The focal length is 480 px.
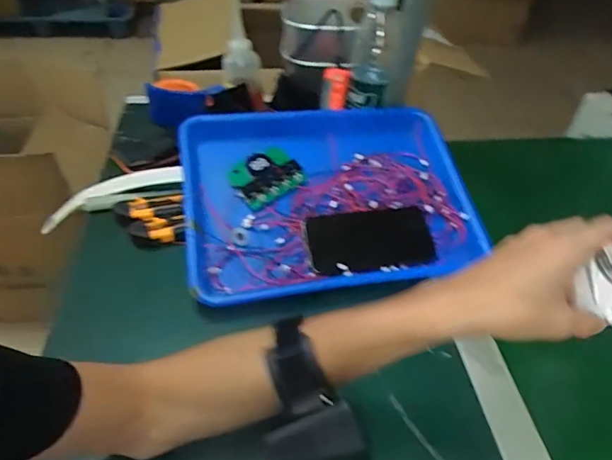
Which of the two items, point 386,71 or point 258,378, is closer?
point 258,378

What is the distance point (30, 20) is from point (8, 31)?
0.120m

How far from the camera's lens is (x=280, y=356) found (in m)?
0.341

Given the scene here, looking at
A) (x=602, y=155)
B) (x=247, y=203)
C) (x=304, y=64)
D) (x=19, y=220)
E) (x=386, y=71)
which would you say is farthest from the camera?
(x=19, y=220)

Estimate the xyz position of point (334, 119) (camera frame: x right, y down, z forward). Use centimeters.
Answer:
(3.8, -14.5, 62.4)

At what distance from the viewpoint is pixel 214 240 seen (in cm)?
53.2

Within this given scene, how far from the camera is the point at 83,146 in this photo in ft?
4.359

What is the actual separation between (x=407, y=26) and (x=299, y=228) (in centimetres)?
28.8

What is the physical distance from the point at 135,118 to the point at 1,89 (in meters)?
0.783

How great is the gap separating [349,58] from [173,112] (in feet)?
0.915

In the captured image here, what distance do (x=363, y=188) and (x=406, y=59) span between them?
0.185 metres

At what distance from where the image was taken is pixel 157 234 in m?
0.545

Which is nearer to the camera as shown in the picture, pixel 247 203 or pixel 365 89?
pixel 247 203

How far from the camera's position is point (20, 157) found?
3.042 feet

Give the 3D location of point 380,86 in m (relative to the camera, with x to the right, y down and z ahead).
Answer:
(0.099, -0.191, 0.635)

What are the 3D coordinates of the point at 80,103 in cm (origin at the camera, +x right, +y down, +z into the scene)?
(-59.9, -33.6, 125.6)

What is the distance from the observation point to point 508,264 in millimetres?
340

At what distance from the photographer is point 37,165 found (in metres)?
0.945

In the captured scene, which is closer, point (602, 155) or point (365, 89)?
point (365, 89)

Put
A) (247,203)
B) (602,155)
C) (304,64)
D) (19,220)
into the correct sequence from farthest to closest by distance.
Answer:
(19,220) > (602,155) > (304,64) > (247,203)

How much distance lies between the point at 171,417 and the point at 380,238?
29.9 centimetres

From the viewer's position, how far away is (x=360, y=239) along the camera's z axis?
0.538 meters

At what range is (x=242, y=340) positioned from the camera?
0.356m
